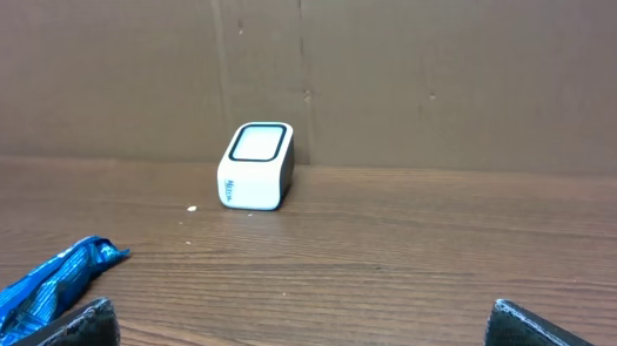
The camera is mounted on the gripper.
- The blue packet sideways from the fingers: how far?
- Left: 23.9 centimeters.
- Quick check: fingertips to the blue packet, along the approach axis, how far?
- 19.4 centimeters.
